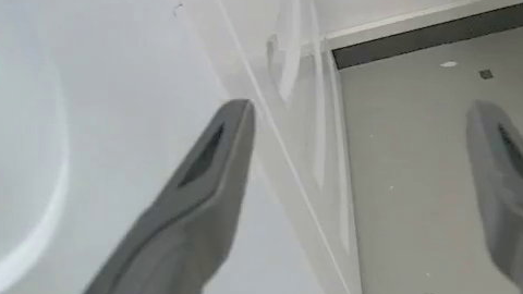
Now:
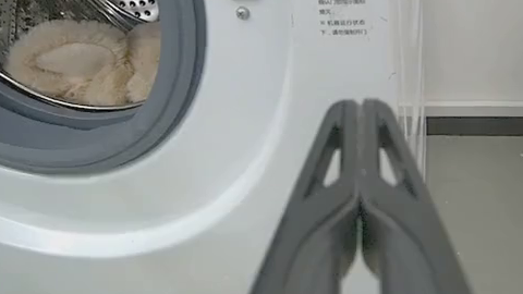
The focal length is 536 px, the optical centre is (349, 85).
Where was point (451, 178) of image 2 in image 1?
[372, 108]
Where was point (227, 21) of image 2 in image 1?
out of view
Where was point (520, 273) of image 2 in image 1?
[458, 193]
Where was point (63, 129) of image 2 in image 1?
out of view
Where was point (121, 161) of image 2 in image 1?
out of view
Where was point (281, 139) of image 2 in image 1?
[71, 131]
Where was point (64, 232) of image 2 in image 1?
out of view
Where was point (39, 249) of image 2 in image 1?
out of view
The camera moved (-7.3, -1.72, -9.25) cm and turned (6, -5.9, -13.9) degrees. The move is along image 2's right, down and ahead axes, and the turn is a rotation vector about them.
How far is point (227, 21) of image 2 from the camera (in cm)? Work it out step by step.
Match in image 1: out of view, so can't triangulate
Estimated depth ≈ 36.5 cm
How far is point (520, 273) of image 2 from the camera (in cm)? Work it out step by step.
Match in image 1: (458, 193)
Lens distortion: small
Without the rotation = (458, 193) rotated by (-6, 5.9, 13.9) degrees = (482, 287)
Disparity in x = 482 - 520 = -38 px
Pixels from centre = 482 - 349 = 133 px
Depth = (focal length · move right - pixels from centre · move ahead) / disparity = (536 · (-7.3) - 133 · (-9.25)) / (-38) = (-3912.8 - (-1230.25)) / (-38) = -2682.55 / (-38) = 70.6 cm
